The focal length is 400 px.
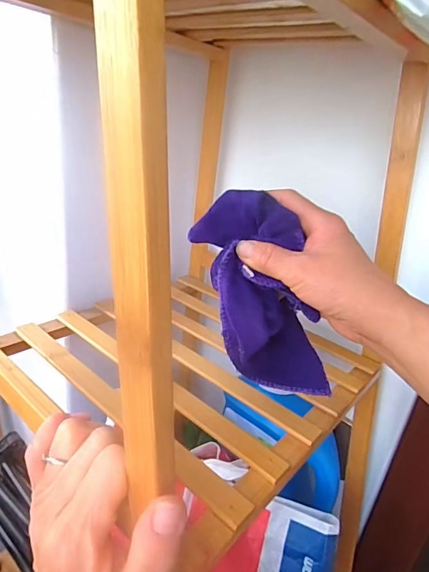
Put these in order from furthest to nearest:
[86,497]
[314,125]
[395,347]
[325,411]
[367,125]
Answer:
[314,125], [367,125], [325,411], [395,347], [86,497]

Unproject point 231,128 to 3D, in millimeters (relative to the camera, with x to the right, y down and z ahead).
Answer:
(22, -203, 509)

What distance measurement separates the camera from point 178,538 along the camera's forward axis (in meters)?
0.163

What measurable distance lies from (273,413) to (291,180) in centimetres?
28.1

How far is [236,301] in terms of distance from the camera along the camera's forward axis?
0.996 ft

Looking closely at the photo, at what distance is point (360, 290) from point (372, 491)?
1.203 ft

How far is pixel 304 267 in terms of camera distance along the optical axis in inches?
10.27

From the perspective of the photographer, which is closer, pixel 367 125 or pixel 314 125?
pixel 367 125

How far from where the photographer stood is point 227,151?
1.718ft

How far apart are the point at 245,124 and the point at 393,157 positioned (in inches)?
7.87

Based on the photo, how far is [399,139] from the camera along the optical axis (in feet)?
1.171

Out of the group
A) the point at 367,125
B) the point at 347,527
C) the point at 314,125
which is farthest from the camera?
the point at 347,527

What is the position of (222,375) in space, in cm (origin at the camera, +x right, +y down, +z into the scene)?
(0.7, 8.1, 35.9)

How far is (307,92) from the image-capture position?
430 millimetres

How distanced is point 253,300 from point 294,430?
10.8 cm

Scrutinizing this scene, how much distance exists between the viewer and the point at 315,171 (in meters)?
0.452

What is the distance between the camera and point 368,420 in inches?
17.39

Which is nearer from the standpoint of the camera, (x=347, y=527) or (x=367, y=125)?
(x=367, y=125)

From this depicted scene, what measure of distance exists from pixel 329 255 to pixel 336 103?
23.2 cm

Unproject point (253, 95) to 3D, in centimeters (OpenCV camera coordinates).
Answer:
(4.7, -22.8, 47.4)

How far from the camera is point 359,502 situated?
1.565 feet

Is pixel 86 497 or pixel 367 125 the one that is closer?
pixel 86 497
